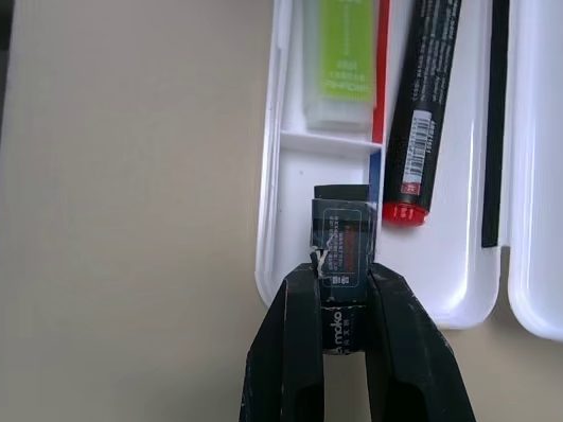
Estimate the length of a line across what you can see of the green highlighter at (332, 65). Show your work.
Real span ≈ 2.4 cm
Edges: (304, 65), (373, 65)
Span in pixels = 373 - 304 = 69 px
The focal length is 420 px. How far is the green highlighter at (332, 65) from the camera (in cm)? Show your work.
Distance = focal length × real span / span in pixels = 420 × 2.4 / 69 = 14.6 cm
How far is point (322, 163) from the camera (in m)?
0.151
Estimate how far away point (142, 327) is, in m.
0.139
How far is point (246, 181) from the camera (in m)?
0.148
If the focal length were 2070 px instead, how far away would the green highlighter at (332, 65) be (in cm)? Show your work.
Distance = focal length × real span / span in pixels = 2070 × 2.4 / 69 = 72.0 cm
